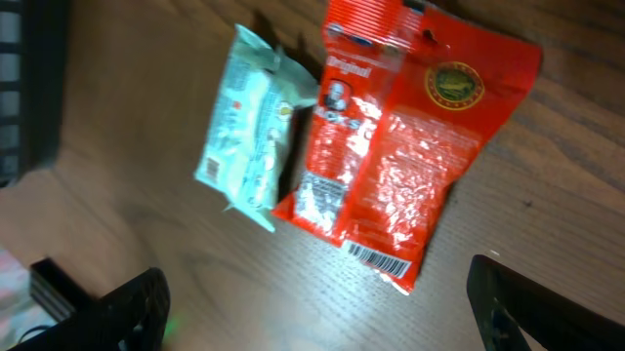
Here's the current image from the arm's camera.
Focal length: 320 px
- Am I right that point (495,321) is closer to the camera than point (211,189), or not? Return a boolean.
- true
- Am I right that point (308,124) is closer to the camera than point (514,241), or not? Return a boolean.
- false
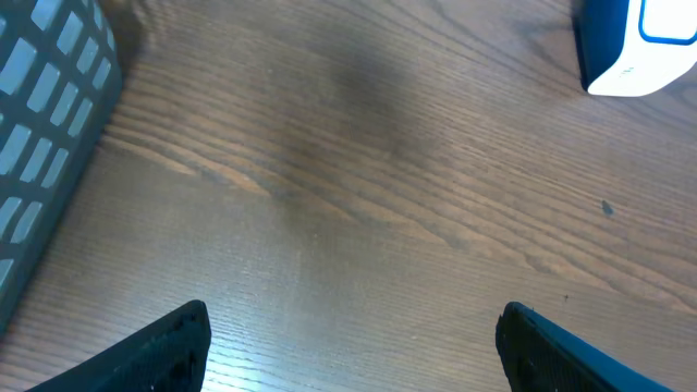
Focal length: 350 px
- Am I right that point (11,134) is closer to the camera than point (441,298), or not? Return a boolean.
- true
- Am I right that point (104,294) is closer to the camera than point (679,47), or not? Return a boolean.
- true
